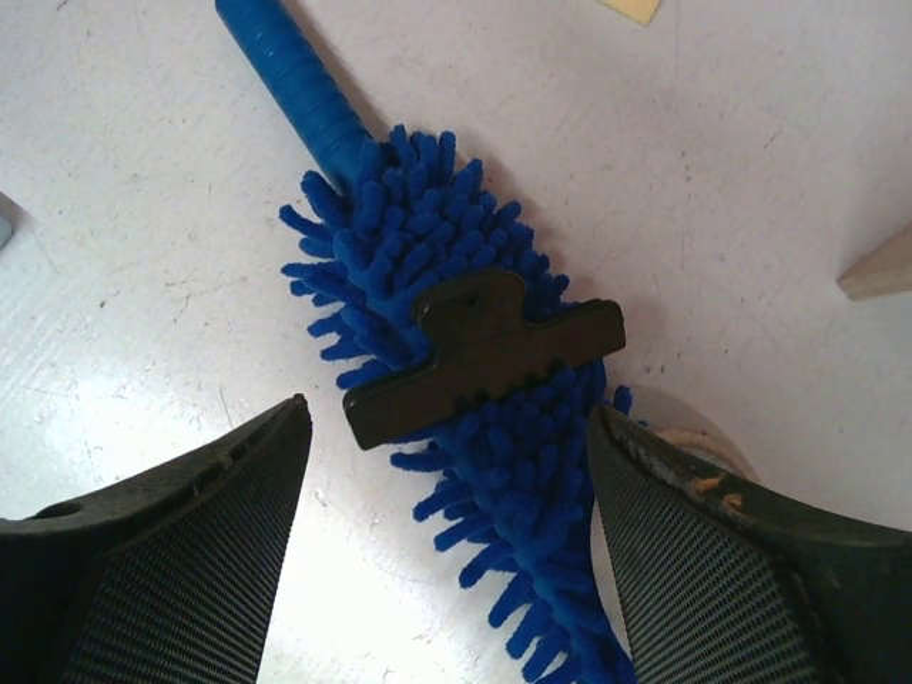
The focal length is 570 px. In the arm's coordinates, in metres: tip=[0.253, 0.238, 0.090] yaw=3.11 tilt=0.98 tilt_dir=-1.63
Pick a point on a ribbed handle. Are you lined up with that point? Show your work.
Ribbed handle: at (267, 34)
Spot straight below the gripper: (444, 412)
Offset right in the image ≈ -0.071 m
Offset up in the image ≈ 0.142 m
Image right, in the arm's axes = (cos(yaw), sin(yaw)) = (cos(3.11), sin(3.11)) = (-1.000, 0.032)
Image up, in the arm's axes = (-sin(yaw), cos(yaw)) = (-0.032, -1.000)
Move = offset right * image right + offset up * image up = -0.071 * (-1.000, 0.032) + 0.142 * (-0.032, -1.000) = (0.066, -0.144) m
Goal = tip + move = (0.253, 0.238) + (0.066, -0.144) = (0.319, 0.094) m
Length of the move = sqrt(0.066^2 + (-0.144)^2) = 0.158 m
Lined up (within 0.02 m)? 0.158 >= 0.02, so no
